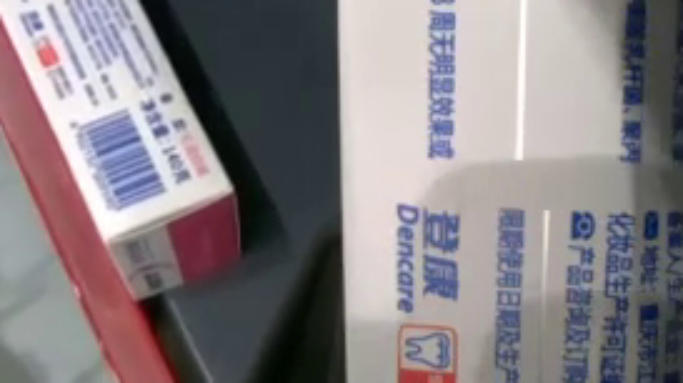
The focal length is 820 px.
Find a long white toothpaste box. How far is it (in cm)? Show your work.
Pixel: (133, 143)
Opposite edges: (21, 60), (135, 3)
Span in the image = sqrt((135 - 21)^2 + (60 - 3)^2) = 127 px
True span ≈ 4.2 cm
Depth = focal length * true span / span in the image = 820 * 4.2 / 127 = 27.1 cm
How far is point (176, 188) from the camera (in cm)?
26.3
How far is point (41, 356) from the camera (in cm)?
112.9
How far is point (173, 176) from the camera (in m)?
0.265
